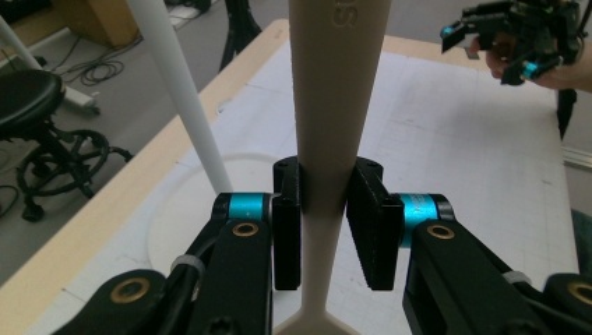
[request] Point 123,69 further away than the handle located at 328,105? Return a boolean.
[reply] True
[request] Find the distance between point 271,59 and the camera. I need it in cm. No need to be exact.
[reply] ~61 cm.
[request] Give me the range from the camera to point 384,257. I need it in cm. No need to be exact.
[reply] ~8 cm.
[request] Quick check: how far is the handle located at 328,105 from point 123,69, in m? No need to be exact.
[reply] ~2.12 m.
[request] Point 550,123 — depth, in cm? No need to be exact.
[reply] ~46 cm.
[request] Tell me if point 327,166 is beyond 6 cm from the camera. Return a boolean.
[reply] True
